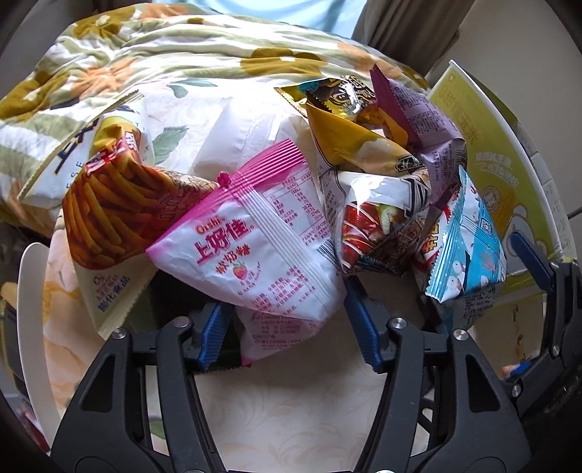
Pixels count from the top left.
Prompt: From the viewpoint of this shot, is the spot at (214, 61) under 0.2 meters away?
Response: Nope.

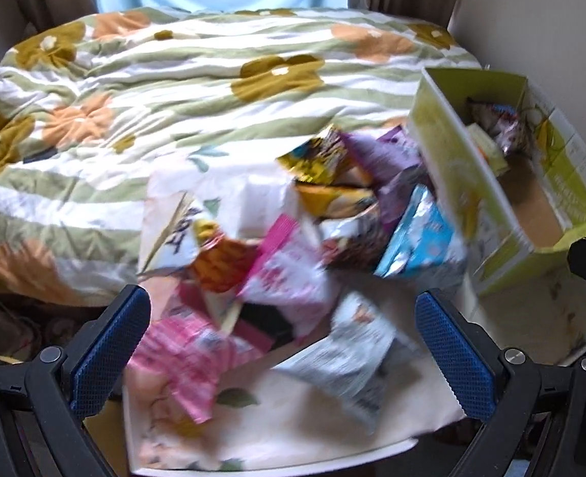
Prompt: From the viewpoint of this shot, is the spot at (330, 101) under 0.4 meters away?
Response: Nope.

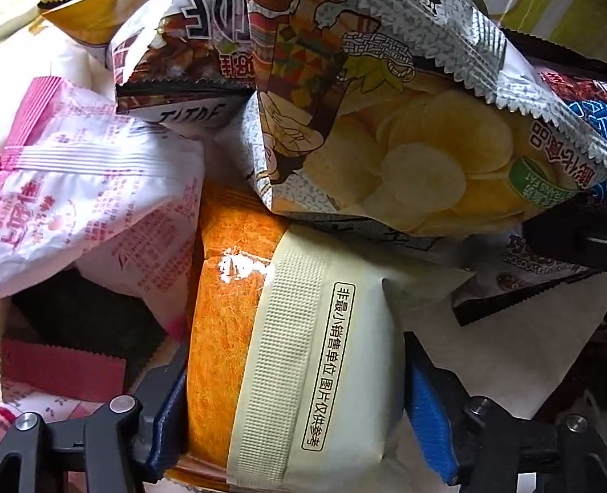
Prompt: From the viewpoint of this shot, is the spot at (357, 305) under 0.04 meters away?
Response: Nope.

